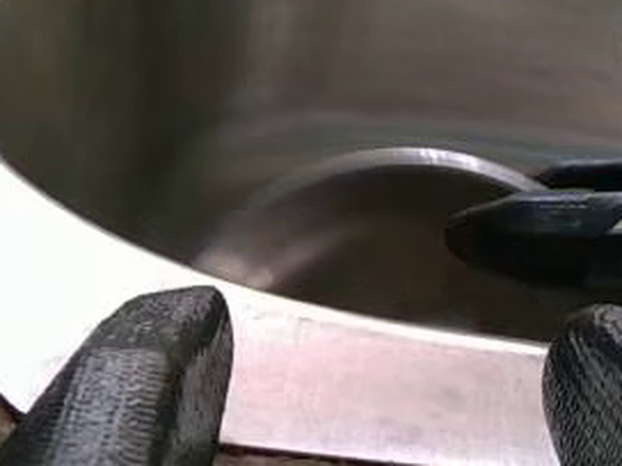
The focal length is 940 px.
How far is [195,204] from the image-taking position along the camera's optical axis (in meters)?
0.457

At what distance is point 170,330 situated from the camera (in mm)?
94

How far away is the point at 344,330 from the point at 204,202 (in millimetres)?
348

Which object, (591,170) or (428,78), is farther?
(428,78)

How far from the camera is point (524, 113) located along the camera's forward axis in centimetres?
56.5

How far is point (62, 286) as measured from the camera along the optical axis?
0.389 ft

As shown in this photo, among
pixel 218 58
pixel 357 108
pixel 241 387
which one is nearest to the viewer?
pixel 241 387

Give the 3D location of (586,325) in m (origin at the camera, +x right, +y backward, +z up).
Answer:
(0.030, -0.101, -0.010)

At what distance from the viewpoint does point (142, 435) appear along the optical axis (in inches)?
2.98

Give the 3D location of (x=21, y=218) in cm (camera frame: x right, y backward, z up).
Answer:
(-4.1, -13.1, 0.2)

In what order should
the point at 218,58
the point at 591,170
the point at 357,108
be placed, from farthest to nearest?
the point at 357,108 → the point at 218,58 → the point at 591,170

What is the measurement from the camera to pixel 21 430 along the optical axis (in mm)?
80

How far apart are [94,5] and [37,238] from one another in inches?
7.61

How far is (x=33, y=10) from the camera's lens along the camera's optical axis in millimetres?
236

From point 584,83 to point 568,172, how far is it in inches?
12.07

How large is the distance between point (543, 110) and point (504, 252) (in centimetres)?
34.5

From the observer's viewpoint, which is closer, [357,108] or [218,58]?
[218,58]

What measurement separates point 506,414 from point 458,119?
46.8cm

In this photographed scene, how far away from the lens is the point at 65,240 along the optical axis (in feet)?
0.420

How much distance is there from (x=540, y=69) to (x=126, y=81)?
0.287 metres

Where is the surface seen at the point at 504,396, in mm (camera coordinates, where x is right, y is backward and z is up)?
(23, -112, -20)

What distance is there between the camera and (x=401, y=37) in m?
0.539

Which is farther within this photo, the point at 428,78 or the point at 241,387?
the point at 428,78
